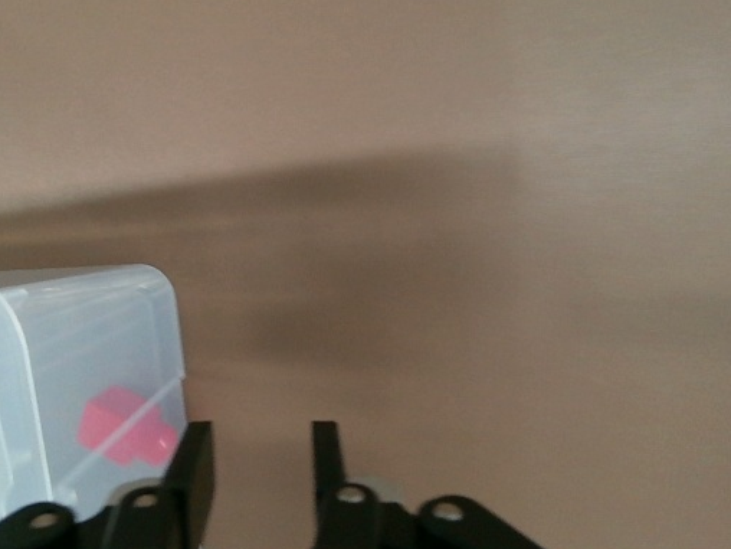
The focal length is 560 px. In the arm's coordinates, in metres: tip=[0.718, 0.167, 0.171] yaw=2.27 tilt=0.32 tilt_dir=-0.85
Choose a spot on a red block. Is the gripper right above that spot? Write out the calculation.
Red block: at (151, 441)
Spot straight below the gripper: (366, 317)
Error right in the picture ≈ -0.119 m
Error up in the picture ≈ -0.073 m
Picture right, in the arm's axes = (cos(yaw), sin(yaw)) = (cos(2.27), sin(2.27)) = (-0.644, 0.765)
Picture up, in the arm's axes = (-sin(yaw), cos(yaw)) = (-0.765, -0.644)
Move = error right * picture right + error up * picture up = -0.119 * (-0.644, 0.765) + (-0.073) * (-0.765, -0.644) = (0.132, -0.044) m
Goal = tip + move = (0.718, 0.167) + (0.132, -0.044) = (0.850, 0.123) m
Distance to move = sqrt(0.132^2 + (-0.044)^2) = 0.139 m
Lined up (within 0.02 m)? 0.139 >= 0.02, so no
